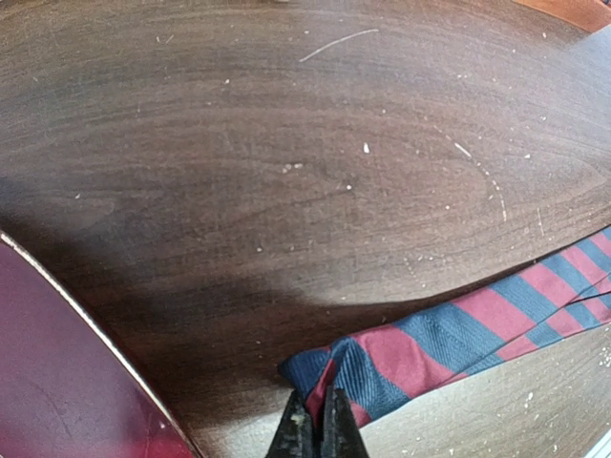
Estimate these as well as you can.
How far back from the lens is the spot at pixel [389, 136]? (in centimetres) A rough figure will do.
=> About 15 cm from the camera.
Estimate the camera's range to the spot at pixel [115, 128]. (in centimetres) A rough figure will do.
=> It's roughly 12 cm from the lens.
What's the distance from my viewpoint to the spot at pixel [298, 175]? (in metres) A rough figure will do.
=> Maybe 0.14 m.
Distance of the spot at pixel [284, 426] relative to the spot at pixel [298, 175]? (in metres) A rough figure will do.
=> Best guess: 0.10 m.
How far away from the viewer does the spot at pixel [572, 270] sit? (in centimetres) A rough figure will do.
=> I'd say 18 cm.
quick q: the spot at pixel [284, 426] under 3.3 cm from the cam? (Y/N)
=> N
